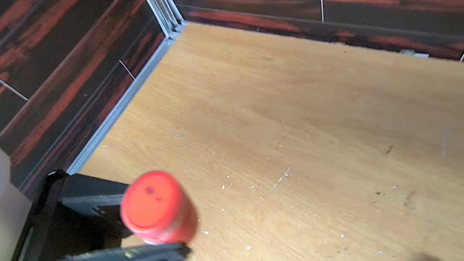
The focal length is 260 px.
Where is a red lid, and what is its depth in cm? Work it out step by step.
Position in the image: (150, 206)
Opposite edges: (128, 226), (175, 180)
Span in the image = √((175 - 128)² + (226 - 180)²) = 66 px
Real span ≈ 3.2 cm
Depth = focal length × real span / span in the image = 260 × 3.2 / 66 = 12.6 cm
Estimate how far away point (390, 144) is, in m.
0.400
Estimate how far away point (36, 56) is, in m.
0.601
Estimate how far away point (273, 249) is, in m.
0.397
